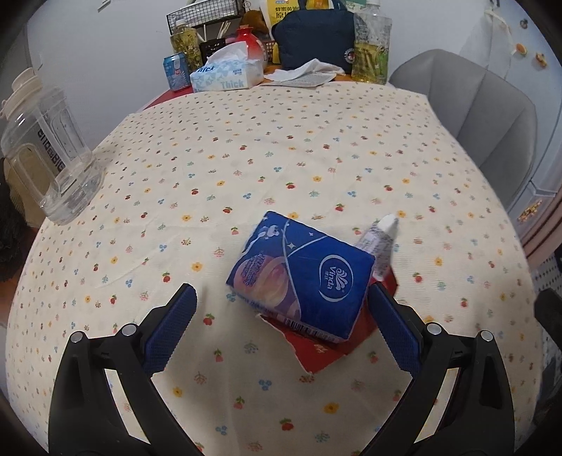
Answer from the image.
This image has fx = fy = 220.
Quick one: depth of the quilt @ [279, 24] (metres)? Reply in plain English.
I can't spot any quilt.
What's the as-the-crow-flies distance from the surface at [186, 141] to the blue tissue pack @ [302, 274] (metres)? Reply in plain English.
approx 0.241 m
